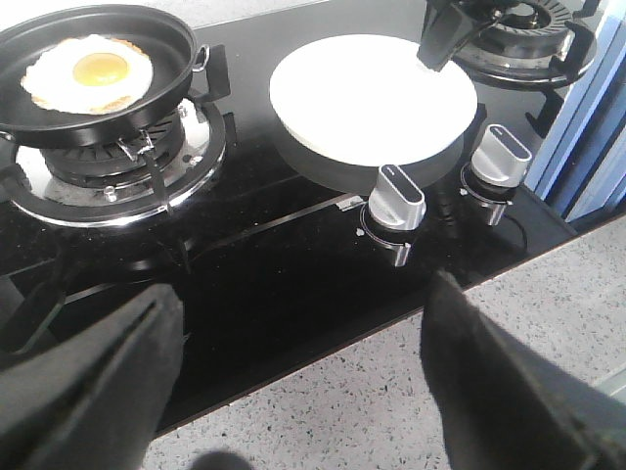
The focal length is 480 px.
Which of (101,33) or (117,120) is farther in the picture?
(101,33)

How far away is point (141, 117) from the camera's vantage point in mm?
307

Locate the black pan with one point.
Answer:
(148,93)

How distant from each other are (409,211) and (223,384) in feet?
0.53

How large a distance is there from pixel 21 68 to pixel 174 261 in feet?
0.64

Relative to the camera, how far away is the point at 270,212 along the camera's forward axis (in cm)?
35.9

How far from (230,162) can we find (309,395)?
0.20 m

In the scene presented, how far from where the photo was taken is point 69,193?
0.35 m

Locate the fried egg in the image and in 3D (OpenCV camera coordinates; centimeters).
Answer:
(89, 73), at (-16.1, -10.0, 34.7)

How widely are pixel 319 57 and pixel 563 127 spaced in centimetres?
23.5

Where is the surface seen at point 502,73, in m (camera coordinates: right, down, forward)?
(0.185, -0.137, 0.475)

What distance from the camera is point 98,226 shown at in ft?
1.12

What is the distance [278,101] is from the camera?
0.42 metres

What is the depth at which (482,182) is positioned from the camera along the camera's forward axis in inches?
14.77

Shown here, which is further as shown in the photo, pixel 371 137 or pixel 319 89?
pixel 319 89

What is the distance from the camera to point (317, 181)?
382 millimetres

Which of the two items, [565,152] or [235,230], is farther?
[565,152]

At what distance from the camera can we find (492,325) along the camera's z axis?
0.09 metres

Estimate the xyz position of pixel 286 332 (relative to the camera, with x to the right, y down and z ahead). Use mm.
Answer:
(-17, 73, 295)
